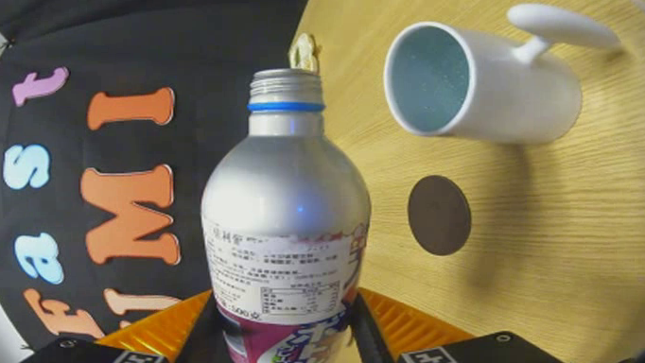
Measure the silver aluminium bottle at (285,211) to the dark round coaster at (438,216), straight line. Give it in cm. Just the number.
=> 17.0
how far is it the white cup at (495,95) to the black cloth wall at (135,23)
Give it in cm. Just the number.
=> 78.0
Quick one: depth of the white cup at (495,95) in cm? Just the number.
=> 9.4
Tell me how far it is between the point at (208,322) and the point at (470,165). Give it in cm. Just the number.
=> 18.3
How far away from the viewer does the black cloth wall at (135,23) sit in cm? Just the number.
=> 54.6
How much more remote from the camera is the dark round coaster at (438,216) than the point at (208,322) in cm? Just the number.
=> 12.3
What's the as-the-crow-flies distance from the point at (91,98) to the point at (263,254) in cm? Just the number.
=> 72.4
